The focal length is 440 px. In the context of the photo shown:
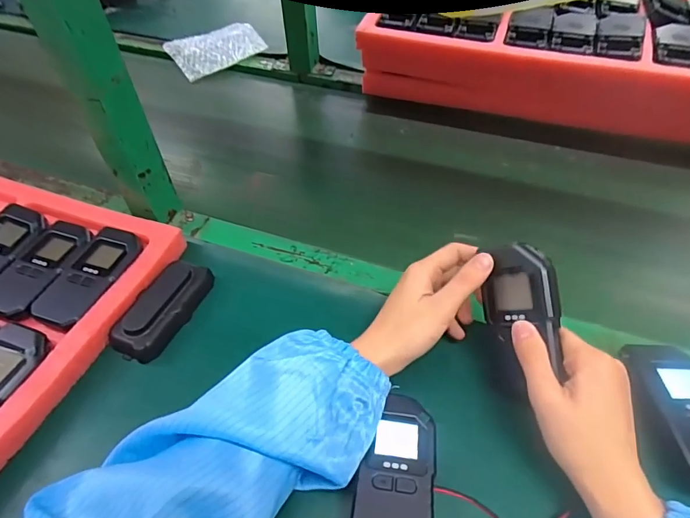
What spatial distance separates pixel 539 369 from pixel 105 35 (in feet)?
1.451

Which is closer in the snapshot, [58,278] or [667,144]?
[58,278]

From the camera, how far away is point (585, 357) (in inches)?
12.47

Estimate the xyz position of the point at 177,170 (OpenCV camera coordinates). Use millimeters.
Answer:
(-228, -120, 598)

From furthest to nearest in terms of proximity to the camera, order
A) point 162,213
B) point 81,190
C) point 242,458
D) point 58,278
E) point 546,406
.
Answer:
point 81,190 → point 162,213 → point 58,278 → point 546,406 → point 242,458

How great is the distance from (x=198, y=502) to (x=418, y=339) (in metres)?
0.190

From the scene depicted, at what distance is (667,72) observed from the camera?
55.4 centimetres

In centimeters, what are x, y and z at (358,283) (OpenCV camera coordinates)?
(1.4, 2.5, 44.9)

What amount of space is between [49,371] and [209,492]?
0.199 meters

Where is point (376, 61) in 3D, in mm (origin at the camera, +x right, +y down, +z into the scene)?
(48, -296, 662)

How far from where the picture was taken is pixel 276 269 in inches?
18.44

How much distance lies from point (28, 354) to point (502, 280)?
0.400m

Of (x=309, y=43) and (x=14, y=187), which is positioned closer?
(x=14, y=187)

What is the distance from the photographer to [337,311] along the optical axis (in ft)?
1.458

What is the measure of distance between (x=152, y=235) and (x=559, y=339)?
0.397 m

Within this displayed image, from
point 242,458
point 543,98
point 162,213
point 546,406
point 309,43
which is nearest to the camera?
point 242,458

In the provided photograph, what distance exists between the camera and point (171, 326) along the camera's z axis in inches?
16.37

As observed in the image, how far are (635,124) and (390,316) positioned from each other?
0.497 m

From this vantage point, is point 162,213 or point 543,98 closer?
point 162,213

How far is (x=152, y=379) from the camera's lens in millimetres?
395

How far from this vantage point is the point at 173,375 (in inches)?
15.89

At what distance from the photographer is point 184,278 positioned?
43.7 centimetres

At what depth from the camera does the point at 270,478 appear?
0.925 feet
